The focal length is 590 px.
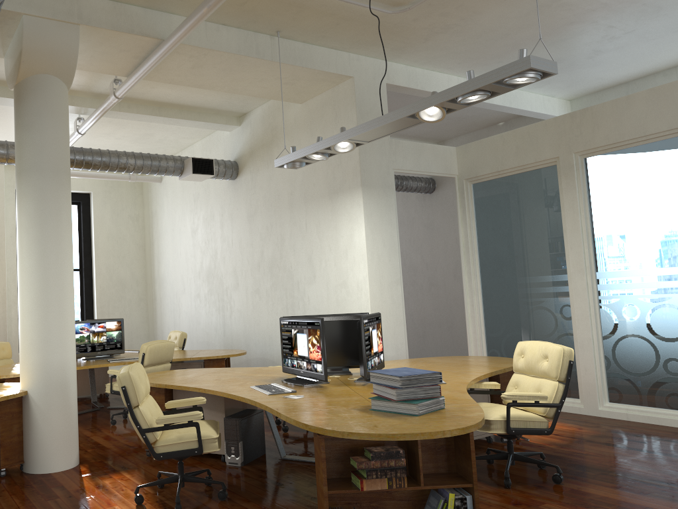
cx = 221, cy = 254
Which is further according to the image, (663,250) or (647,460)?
(663,250)

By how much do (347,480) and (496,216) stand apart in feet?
17.5

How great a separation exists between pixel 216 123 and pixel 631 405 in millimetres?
6558

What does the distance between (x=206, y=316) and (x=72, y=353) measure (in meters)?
5.14

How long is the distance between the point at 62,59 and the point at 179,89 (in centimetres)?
280

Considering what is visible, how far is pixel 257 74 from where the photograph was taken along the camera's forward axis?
276 inches

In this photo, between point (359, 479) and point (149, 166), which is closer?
point (359, 479)

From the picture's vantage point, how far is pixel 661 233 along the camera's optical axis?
5989 millimetres

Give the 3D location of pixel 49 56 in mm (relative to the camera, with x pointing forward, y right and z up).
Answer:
(5514, -1613, 1862)

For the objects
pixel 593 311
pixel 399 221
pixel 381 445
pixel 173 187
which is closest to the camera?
pixel 381 445

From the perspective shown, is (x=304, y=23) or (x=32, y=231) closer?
(x=32, y=231)

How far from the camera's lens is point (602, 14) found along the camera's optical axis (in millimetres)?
6563

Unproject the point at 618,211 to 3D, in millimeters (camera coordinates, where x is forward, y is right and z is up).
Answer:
(6344, 4283, 461)

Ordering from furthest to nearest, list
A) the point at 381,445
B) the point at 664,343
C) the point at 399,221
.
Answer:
the point at 399,221
the point at 664,343
the point at 381,445

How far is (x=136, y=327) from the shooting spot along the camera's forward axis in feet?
42.1

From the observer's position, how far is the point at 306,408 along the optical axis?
3.83 meters

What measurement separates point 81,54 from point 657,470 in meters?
6.37

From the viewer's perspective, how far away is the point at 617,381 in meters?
6.35

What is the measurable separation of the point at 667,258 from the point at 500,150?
2249 millimetres

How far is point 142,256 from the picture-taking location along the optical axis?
13.1 metres

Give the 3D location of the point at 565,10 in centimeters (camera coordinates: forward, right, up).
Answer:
(642, 376, 266)

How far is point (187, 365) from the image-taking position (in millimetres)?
8154

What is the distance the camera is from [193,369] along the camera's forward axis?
644 centimetres
